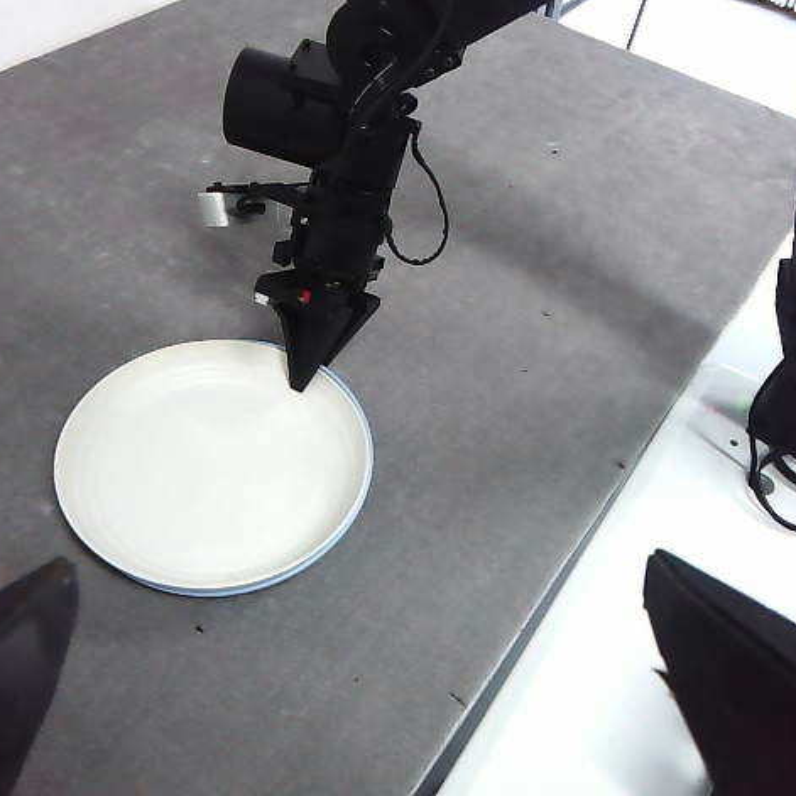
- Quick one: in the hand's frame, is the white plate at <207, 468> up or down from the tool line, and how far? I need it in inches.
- down: 6.6 in
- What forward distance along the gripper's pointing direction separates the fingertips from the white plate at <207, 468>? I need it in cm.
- 37.6 cm
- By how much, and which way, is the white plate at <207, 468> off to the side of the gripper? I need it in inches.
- left: 4.4 in
